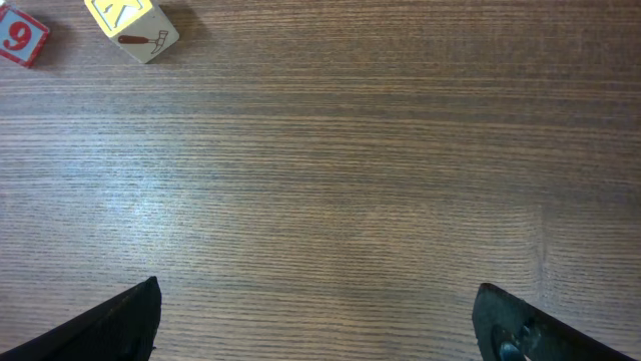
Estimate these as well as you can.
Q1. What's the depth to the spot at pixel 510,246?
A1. 0.172 m

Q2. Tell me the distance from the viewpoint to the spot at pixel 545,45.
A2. 0.183 m

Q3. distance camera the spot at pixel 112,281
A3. 0.185 m

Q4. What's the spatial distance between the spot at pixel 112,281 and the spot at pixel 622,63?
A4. 0.312 m

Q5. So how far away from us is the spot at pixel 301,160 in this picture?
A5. 0.186 m

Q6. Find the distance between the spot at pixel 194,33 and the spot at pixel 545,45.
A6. 0.207 m

